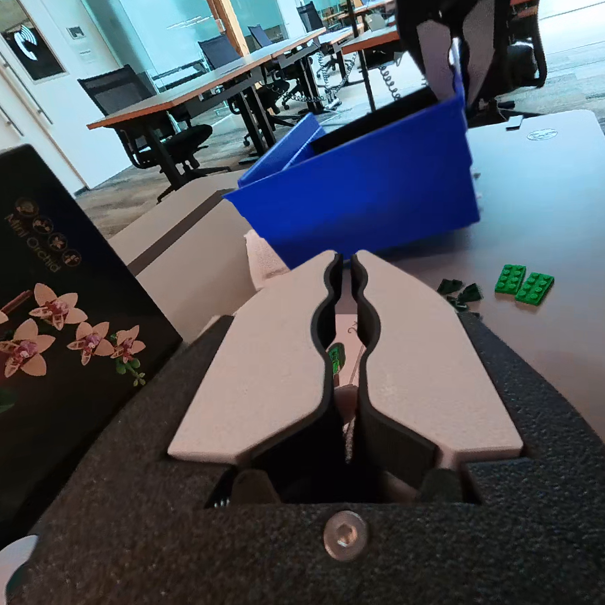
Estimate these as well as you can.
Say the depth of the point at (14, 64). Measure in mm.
approximately 4152 millimeters
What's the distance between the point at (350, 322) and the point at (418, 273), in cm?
approximately 7.9 centimeters
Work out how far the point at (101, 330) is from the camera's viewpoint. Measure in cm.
approximately 29.9 centimeters
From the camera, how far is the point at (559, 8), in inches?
approximately 144.8 inches
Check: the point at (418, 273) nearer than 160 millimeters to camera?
no
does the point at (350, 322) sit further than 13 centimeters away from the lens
yes
